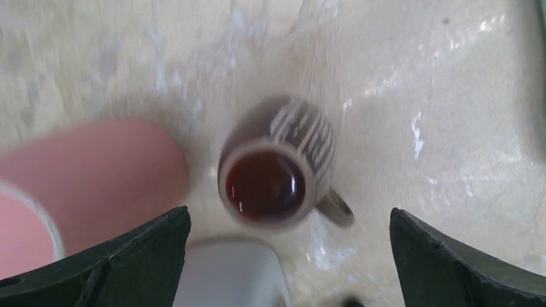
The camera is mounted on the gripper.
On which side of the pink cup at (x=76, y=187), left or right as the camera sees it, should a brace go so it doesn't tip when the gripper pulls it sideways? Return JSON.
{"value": "right"}
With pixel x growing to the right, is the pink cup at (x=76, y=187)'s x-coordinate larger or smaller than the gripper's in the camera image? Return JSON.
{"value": "smaller"}
